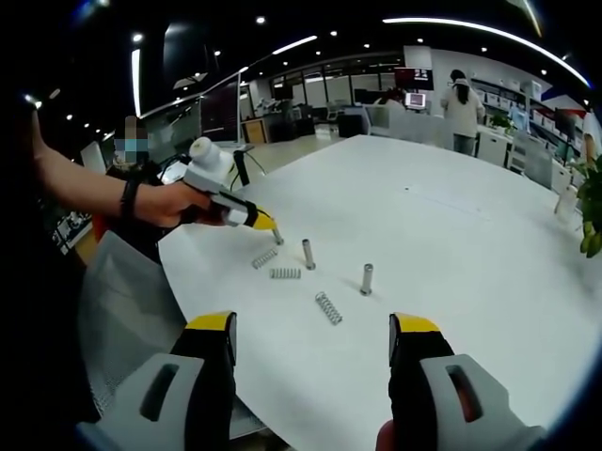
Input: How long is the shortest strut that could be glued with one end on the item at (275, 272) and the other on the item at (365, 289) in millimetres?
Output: 101
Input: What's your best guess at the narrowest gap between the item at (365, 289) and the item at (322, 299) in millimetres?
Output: 48
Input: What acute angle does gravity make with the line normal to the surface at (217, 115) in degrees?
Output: 78
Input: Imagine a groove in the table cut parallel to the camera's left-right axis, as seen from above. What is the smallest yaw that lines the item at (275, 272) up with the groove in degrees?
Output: 6
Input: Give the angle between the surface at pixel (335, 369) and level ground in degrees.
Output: 0
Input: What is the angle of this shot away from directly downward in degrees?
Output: 55
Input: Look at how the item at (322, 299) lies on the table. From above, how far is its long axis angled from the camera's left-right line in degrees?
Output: 63
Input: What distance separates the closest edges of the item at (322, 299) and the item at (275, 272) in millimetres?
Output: 54
